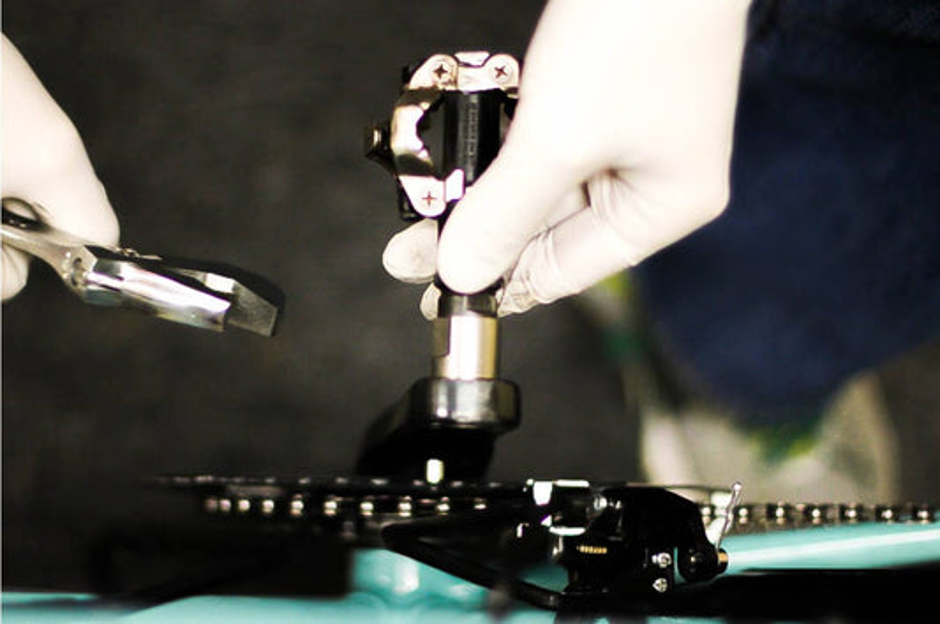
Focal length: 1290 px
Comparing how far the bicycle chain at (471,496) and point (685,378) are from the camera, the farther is point (685,378).
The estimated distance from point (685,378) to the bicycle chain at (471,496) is 22.7 centimeters.
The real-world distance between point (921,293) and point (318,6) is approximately 42.1 centimeters.
